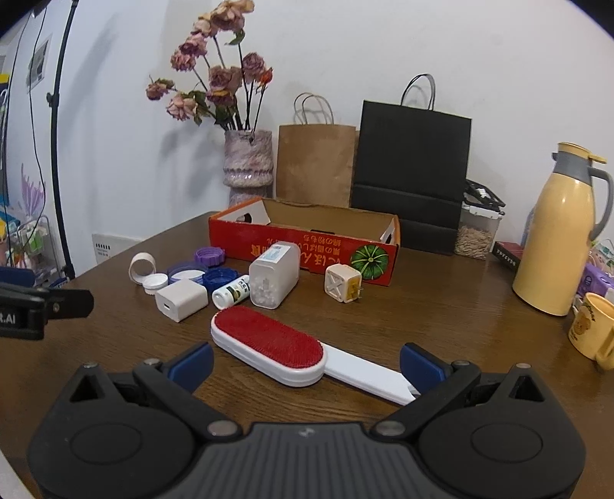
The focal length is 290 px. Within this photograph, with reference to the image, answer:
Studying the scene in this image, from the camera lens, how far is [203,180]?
0.829 m

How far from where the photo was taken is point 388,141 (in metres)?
0.559

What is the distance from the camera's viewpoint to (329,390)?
245 mm

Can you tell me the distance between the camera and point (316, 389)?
24.6cm

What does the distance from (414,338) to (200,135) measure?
0.826m

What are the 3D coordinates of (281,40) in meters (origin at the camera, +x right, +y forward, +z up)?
(-0.076, 0.587, 0.661)

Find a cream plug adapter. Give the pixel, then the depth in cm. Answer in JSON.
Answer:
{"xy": [343, 283], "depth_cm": 37.6}

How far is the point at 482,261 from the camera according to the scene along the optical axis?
0.590 m

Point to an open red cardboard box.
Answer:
(307, 249)

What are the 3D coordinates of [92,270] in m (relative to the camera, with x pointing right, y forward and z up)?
(-0.408, 0.424, 0.013)

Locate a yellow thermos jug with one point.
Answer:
(556, 233)

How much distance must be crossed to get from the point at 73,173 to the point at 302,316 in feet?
4.630

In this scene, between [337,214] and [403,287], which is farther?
[337,214]

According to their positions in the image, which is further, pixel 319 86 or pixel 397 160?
pixel 319 86

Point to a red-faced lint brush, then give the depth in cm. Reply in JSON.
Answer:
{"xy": [268, 344], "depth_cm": 25.8}

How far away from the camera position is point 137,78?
0.716 m

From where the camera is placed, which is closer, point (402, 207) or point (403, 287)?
point (403, 287)

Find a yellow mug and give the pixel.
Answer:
[593, 329]

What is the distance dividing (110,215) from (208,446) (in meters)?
1.306

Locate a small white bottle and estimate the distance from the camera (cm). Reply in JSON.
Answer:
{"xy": [230, 292], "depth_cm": 34.6}

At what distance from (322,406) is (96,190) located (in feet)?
4.298

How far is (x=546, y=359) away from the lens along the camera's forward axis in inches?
10.89

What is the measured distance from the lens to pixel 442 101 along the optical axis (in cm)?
56.4
